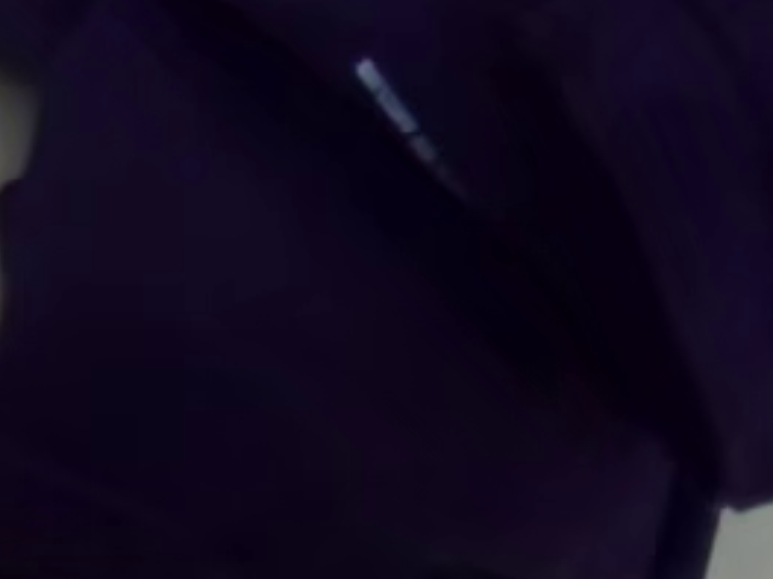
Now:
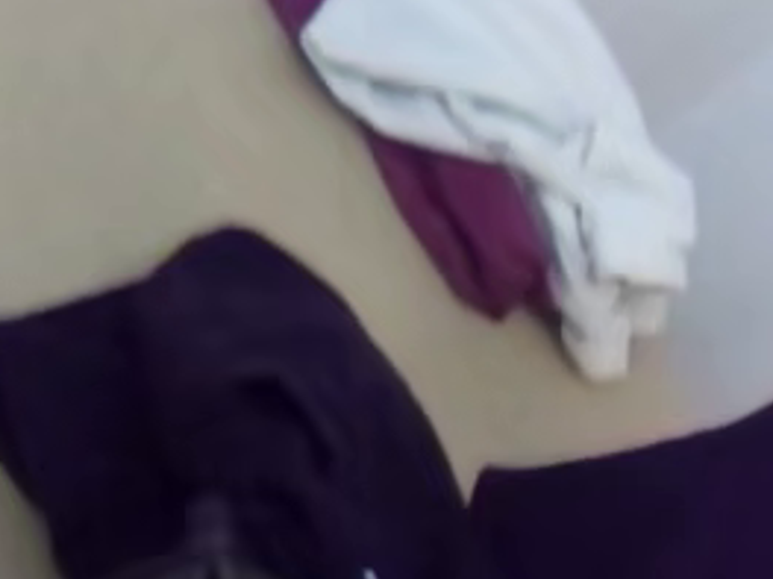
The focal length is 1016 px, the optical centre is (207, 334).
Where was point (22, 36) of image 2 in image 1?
out of view
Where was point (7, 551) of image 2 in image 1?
out of view
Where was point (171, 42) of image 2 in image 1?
out of view
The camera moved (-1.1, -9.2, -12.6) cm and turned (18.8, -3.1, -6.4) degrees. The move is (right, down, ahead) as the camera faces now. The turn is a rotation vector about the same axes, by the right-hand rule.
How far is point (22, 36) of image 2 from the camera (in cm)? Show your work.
In image 1: out of view, so can't triangulate
Depth ≈ 39.9 cm
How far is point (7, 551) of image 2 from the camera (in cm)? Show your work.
In image 1: out of view, so can't triangulate
Depth ≈ 29.2 cm
